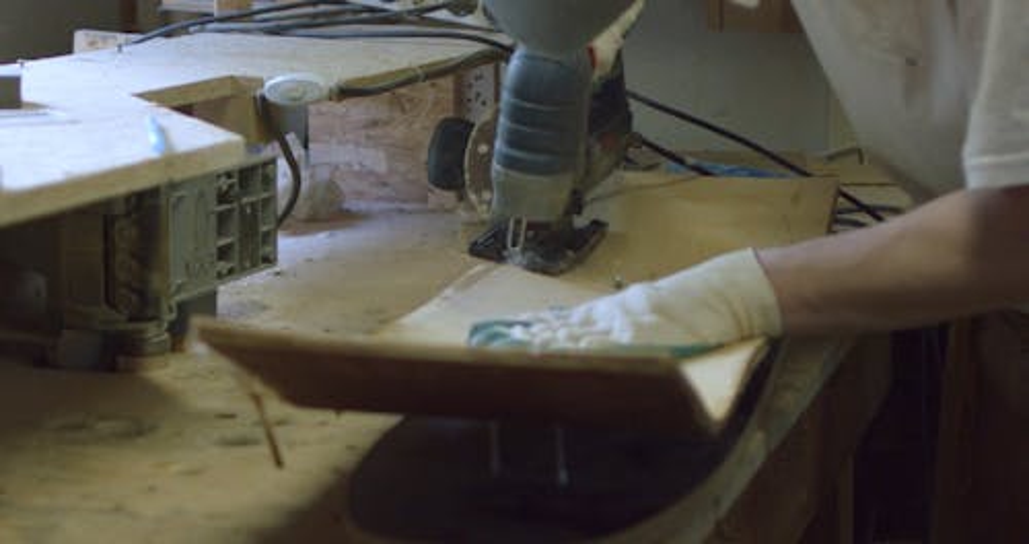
How far does the electrical cord near 748,145 lie from the point of view of this shot?
A. 4 feet
B. 19 feet
C. 2 feet
D. 9 feet
D. 9 feet
How far does the point at 445,450 lie from the point of view of this shot?
A. 6 feet
B. 10 feet
C. 3 feet
A. 6 feet
How far does the white work glove near 655,312 lie from the point of view of this shot?
A. 6 feet
B. 9 feet
C. 4 feet
A. 6 feet
How far does the point at 748,93 lie from the point of view of this shot?
A. 10 feet
B. 6 feet
C. 4 feet
A. 10 feet
How far does the point at 999,64 lie from the point of view of this shot?
A. 3 feet
B. 4 feet
C. 6 feet
C. 6 feet
How far does the point at 377,137 lie from the point of view of this shot?
A. 5 feet
B. 14 feet
C. 3 feet
D. 9 feet
D. 9 feet
Distance between the white work glove near 655,312 and the electrical cord near 748,145 please
A. 3 feet
B. 9 feet
C. 5 feet
D. 2 feet
A. 3 feet
I need the actual distance from the point at 377,137 to the point at 999,64, not the on-screen one.
A. 2 feet
B. 3 feet
B. 3 feet
